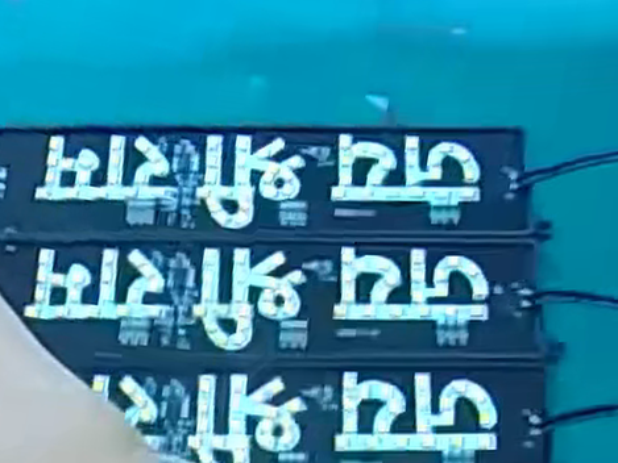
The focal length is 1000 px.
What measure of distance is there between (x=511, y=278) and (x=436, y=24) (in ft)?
0.310

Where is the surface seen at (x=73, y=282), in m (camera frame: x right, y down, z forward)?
(-0.072, 0.016, 0.309)

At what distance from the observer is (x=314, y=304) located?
30.6cm

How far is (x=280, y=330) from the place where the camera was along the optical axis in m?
0.304

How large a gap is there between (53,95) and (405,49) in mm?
119

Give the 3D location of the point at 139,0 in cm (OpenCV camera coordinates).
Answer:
(-6.0, -8.2, 35.5)

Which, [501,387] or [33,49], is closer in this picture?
[501,387]

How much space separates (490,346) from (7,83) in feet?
0.597

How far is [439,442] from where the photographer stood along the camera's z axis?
0.291 metres

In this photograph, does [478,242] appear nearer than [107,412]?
No

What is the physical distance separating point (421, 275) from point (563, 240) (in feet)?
0.159

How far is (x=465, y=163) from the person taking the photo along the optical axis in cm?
32.1

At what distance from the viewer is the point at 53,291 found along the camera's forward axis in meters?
0.310

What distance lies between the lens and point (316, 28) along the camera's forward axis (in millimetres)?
350

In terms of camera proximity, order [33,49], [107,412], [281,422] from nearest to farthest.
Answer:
1. [107,412]
2. [281,422]
3. [33,49]

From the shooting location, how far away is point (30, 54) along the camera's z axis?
34.5 cm

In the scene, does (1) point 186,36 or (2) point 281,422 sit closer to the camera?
(2) point 281,422

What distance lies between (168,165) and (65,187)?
0.033 meters

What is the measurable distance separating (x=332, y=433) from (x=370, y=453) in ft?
0.042

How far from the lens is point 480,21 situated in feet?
1.129

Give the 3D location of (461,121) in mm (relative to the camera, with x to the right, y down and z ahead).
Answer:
(50, -36, 327)

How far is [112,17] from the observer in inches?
13.85

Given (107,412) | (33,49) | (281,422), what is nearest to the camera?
(107,412)
